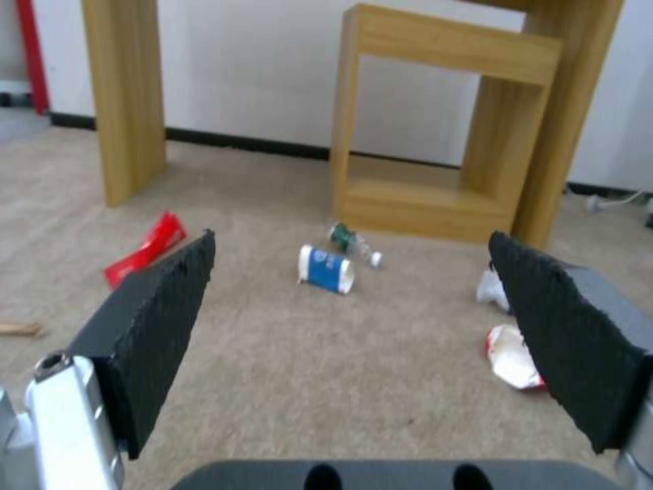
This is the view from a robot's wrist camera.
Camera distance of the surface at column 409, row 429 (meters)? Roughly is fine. around 0.50 meters
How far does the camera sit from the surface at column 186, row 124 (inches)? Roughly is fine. around 58 inches
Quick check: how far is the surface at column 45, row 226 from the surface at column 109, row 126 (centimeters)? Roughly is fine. around 25 centimeters
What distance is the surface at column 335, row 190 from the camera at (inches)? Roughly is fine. around 41 inches
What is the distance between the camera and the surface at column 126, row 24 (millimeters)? around 916 millimeters
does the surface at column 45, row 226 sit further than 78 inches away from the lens no
